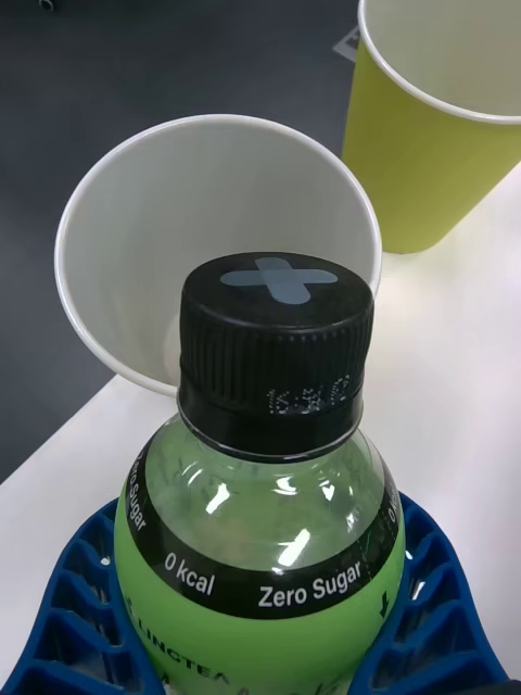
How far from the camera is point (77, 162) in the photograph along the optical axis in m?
1.469

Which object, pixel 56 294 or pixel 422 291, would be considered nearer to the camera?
pixel 422 291

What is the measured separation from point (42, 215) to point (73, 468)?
48.08 inches

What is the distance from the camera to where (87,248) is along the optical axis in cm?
29.4

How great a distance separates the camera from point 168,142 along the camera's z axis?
30.7 cm

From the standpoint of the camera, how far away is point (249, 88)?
1626 mm

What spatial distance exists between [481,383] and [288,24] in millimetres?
1864

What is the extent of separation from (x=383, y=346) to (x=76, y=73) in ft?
5.652

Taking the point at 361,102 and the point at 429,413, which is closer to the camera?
the point at 361,102

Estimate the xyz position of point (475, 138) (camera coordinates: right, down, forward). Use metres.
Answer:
(0.171, -0.166, 0.332)

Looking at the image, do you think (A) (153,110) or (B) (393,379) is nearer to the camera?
(B) (393,379)

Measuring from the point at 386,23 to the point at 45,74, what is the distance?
1.655 meters

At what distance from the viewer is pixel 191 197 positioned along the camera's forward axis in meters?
0.355

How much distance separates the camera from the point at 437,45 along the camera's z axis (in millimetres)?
444

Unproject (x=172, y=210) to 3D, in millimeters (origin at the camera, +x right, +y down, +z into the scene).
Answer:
(-73, -117, 356)

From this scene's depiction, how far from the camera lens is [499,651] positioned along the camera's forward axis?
15.82 inches

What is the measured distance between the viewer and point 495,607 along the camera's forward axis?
413 mm

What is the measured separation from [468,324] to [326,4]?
1.900 m

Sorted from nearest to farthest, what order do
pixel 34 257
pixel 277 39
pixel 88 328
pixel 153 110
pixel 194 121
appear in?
pixel 88 328 → pixel 194 121 → pixel 34 257 → pixel 153 110 → pixel 277 39

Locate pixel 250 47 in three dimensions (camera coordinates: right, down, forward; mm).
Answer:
(-34, -1212, 1693)

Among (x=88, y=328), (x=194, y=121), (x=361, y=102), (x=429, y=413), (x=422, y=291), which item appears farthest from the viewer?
(x=422, y=291)

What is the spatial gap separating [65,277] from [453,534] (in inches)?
16.91

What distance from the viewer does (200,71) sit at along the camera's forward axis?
163.9 centimetres
